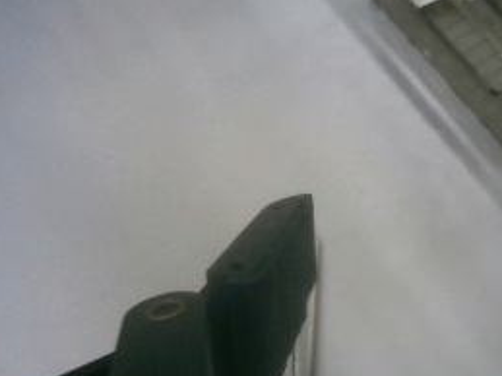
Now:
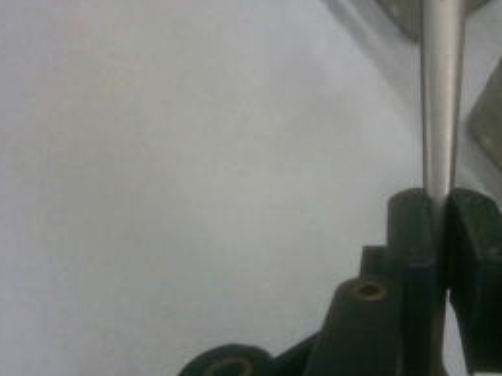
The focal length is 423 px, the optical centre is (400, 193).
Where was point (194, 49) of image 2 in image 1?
[316, 183]
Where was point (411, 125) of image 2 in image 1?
out of view
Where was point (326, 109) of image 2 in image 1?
[445, 243]
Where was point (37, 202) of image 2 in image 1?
hidden
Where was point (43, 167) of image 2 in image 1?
hidden
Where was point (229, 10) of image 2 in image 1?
[348, 143]
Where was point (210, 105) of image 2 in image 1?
[332, 240]
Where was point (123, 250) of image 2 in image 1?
out of view
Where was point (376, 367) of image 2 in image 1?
on the gripper
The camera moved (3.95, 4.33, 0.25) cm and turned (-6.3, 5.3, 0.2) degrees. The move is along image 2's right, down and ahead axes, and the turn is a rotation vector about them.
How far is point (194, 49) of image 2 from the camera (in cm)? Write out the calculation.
Match in image 1: (316, 183)
Lens distortion: small
Corrected for the turn = (316, 183) rotated by (6.3, -5.3, -0.2) degrees = (273, 136)
Disparity in y = 136 - 49 = 87 px
Pixels from centre = 136 - 193 = -57 px
Depth = (focal length * move down - pixels from centre * move ahead) / disparity = (423 * 4.33 - (-57) * 0.25) / 87 = (1831.59 - (-14.25)) / 87 = 1845.84 / 87 = 21.2 cm
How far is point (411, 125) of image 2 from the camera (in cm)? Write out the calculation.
Match in image 1: out of view, so can't triangulate
Depth by eye ≈ 21.4 cm
